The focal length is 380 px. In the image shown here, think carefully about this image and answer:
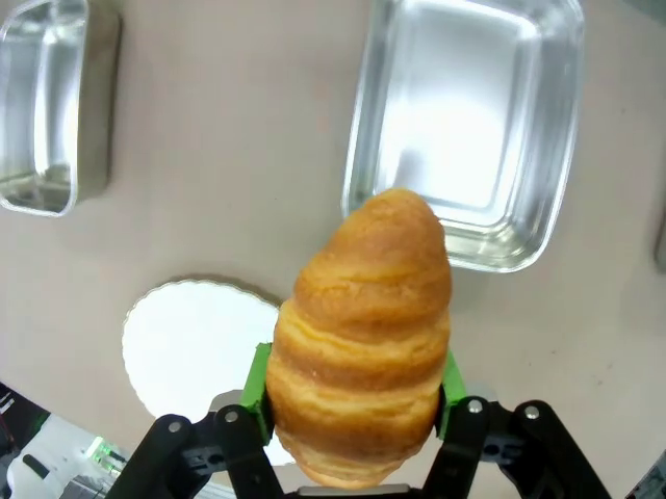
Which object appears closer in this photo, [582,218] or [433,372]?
[433,372]

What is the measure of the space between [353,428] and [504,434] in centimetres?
4.3

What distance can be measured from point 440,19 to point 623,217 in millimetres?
209

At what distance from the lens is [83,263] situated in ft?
1.057

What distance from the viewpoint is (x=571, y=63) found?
0.563 feet

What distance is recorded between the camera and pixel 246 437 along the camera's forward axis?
0.091m

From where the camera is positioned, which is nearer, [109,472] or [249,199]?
[249,199]

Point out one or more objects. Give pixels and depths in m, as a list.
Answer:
- container (467, 125): 0.236 m
- bread (362, 343): 0.097 m

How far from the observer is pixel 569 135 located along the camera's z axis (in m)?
0.180

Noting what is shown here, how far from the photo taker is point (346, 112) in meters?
0.246

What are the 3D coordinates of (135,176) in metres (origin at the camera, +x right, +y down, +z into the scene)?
(-0.168, -0.069, 0.283)

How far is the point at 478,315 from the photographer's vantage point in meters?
0.284

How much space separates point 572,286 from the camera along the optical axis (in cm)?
26.4

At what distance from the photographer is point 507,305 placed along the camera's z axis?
27.8cm

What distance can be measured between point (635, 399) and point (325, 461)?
0.392 metres

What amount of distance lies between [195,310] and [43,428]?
0.587m

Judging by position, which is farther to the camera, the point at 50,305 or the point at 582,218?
the point at 50,305

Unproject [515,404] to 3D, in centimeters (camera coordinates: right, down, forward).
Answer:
(17.3, 14.0, 31.0)
